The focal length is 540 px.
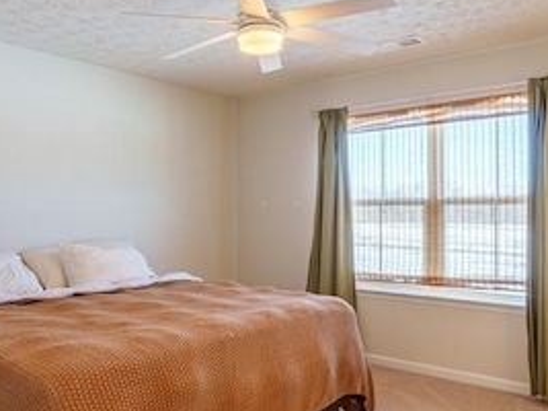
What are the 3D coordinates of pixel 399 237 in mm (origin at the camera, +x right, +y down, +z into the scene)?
(1030, 268, 4613)

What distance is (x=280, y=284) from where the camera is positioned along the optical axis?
5218 millimetres

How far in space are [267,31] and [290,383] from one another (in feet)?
5.55

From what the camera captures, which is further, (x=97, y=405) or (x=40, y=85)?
(x=40, y=85)

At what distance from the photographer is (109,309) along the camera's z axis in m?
2.91

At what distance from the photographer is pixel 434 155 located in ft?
14.5

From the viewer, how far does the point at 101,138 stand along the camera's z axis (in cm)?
433

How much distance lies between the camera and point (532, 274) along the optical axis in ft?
12.5

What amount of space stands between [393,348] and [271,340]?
7.27ft

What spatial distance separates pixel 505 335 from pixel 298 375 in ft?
6.52

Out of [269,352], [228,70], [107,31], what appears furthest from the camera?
[228,70]

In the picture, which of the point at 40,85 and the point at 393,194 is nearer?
the point at 40,85

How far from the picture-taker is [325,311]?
3.05 m

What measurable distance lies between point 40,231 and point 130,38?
1552 mm

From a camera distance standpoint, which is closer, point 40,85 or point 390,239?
point 40,85

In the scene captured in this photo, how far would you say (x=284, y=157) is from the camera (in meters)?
5.20

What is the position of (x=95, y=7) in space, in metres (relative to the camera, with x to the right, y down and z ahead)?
(-1.04, -1.14, 3.04)

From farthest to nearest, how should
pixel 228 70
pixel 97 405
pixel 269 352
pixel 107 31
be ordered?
pixel 228 70 > pixel 107 31 > pixel 269 352 > pixel 97 405

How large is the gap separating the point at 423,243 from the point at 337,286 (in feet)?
2.62

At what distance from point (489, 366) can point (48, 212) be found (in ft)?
11.3

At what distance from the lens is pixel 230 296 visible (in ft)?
10.8

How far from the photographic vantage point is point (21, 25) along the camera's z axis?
10.9 ft

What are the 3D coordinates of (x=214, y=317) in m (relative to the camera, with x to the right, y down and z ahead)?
(-0.30, 0.55, 2.64)
